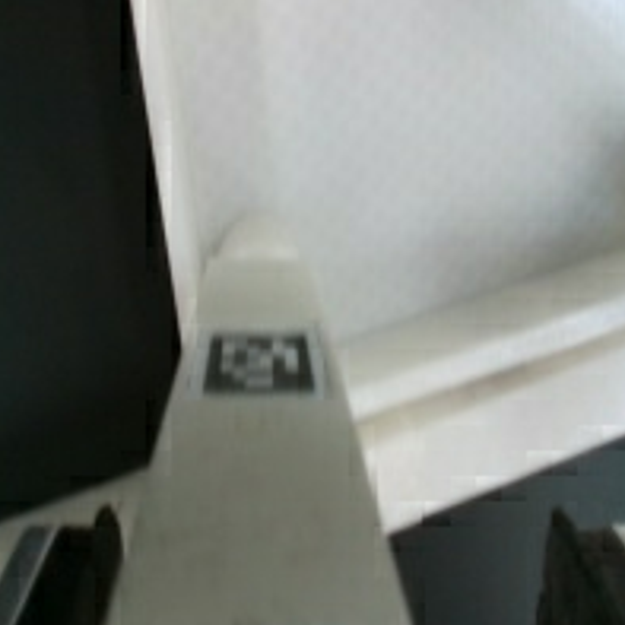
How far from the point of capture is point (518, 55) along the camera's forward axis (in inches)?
7.24

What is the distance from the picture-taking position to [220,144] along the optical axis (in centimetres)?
14.7

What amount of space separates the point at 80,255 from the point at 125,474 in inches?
2.07

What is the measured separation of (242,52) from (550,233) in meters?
0.127

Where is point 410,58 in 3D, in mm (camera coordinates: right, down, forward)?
(35, -51, 178)

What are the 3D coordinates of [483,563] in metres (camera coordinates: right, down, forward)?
(0.078, 0.064, 0.233)

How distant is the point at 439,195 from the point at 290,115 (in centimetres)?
5.0

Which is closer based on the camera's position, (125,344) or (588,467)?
(125,344)

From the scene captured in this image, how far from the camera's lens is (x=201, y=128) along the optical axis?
14.6 centimetres

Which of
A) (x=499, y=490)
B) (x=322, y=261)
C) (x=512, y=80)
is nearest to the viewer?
(x=322, y=261)

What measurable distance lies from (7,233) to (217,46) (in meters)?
0.092

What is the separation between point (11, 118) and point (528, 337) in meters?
0.182

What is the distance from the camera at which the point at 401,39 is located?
177 millimetres

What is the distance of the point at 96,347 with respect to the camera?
189 millimetres

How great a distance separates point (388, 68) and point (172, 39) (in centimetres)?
7.6

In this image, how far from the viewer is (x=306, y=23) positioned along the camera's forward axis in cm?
16.4

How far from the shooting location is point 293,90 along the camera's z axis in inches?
6.18

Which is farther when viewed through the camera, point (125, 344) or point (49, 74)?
point (125, 344)

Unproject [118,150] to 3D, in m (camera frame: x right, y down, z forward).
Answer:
(-0.068, -0.032, 0.175)

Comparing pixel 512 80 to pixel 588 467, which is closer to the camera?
pixel 512 80

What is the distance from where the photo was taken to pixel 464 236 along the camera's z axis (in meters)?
0.166

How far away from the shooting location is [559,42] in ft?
0.606

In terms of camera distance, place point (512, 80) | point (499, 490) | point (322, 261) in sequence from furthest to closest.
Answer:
point (499, 490), point (512, 80), point (322, 261)
